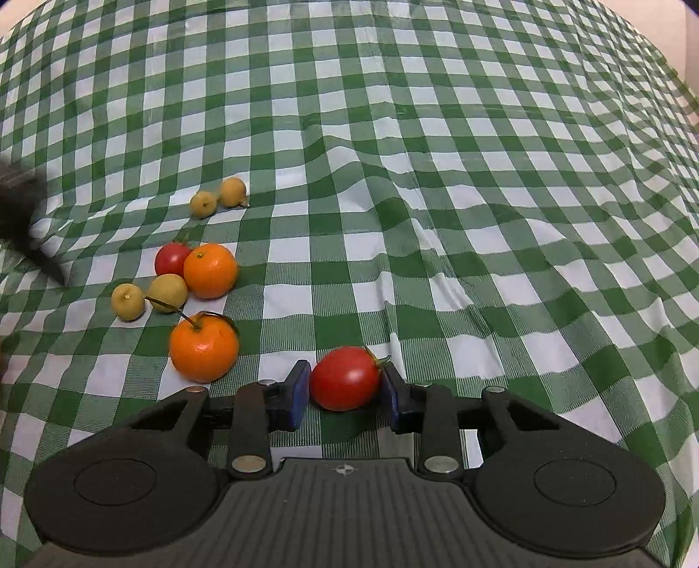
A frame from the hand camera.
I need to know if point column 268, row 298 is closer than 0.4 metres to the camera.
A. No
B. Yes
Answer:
B. Yes
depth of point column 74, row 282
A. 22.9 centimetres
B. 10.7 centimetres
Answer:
A. 22.9 centimetres
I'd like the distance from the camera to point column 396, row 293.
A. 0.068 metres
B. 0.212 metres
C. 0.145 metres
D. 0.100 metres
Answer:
B. 0.212 metres
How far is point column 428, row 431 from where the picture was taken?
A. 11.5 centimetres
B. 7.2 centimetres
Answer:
B. 7.2 centimetres
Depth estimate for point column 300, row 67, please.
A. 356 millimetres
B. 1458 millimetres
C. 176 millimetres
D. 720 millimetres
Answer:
A. 356 millimetres
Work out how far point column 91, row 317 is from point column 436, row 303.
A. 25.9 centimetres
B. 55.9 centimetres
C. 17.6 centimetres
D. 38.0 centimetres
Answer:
A. 25.9 centimetres
